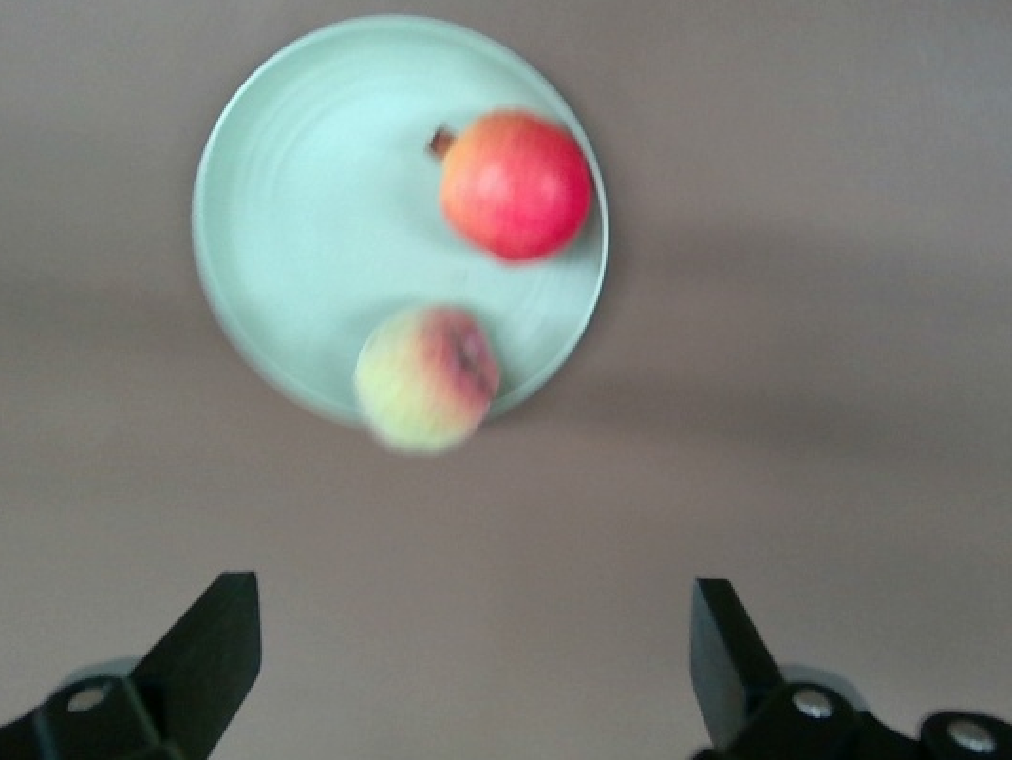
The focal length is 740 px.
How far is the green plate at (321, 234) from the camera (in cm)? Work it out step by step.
True size ≈ 22.1 cm
Edge pixels: (194, 230), (604, 203)
Size in pixels = √((604 − 194)² + (230 − 203)²) = 411 px
Distance from the camera = focal length × true size / size in pixels = 740 × 22.1 / 411 = 39.8 cm
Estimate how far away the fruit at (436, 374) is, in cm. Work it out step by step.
True size ≈ 7.8 cm
Edge pixels: (359, 406), (493, 352)
Size in pixels = √((493 − 359)² + (406 − 352)²) = 144 px
Distance from the camera = focal length × true size / size in pixels = 740 × 7.8 / 144 = 40.1 cm
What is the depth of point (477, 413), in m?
0.397
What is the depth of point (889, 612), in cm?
48.7
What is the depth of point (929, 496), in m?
0.464
